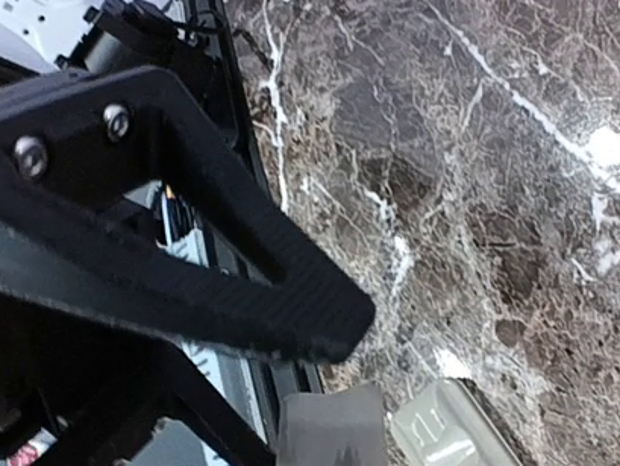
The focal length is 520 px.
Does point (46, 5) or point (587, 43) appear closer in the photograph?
point (587, 43)

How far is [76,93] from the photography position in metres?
0.093

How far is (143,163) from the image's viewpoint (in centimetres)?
10.6

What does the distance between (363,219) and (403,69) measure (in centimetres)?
11.3

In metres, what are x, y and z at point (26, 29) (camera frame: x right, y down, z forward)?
(-0.225, -0.162, 0.349)

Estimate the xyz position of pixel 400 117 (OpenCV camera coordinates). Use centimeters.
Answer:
(6.2, -7.9, 34.4)

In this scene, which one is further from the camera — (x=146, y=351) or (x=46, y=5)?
(x=46, y=5)

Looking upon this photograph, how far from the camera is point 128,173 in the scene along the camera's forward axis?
0.104 m

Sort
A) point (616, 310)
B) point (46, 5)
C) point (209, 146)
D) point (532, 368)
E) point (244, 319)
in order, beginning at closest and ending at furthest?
1. point (244, 319)
2. point (209, 146)
3. point (616, 310)
4. point (532, 368)
5. point (46, 5)

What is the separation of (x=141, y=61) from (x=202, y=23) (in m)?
0.161

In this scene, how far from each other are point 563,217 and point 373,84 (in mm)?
174

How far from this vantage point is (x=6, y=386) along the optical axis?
0.351 feet

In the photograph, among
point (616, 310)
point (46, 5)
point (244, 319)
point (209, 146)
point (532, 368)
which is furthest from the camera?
point (46, 5)

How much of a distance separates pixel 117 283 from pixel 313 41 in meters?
0.390

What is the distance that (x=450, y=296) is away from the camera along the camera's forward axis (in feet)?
0.953

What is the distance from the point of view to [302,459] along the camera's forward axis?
100mm

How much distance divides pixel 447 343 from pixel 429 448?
2.44 inches

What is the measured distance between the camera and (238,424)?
0.138 m

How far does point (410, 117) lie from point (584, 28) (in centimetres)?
13.1

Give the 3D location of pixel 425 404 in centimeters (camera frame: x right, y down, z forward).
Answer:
(6.1, 9.1, 26.2)

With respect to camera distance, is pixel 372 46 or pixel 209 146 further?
pixel 372 46

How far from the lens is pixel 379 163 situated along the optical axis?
1.138 feet

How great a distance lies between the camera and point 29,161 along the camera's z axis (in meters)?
0.084
